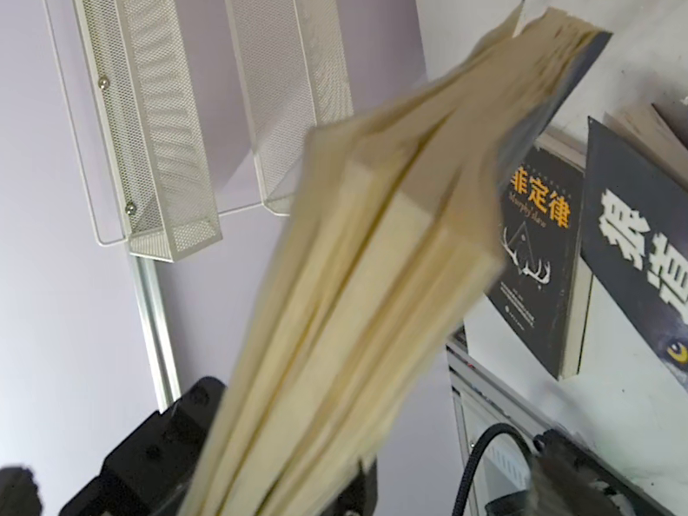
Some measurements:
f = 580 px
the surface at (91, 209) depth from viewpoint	66 centimeters
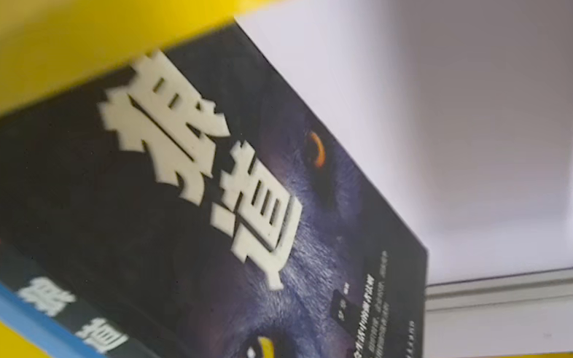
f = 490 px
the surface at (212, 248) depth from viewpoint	17 centimeters
